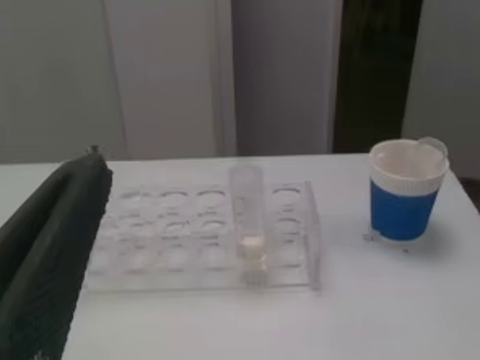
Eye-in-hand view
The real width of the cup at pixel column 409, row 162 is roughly 6.4 cm.
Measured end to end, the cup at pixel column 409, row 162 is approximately 10.2 cm.
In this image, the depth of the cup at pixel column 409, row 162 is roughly 54.2 cm.
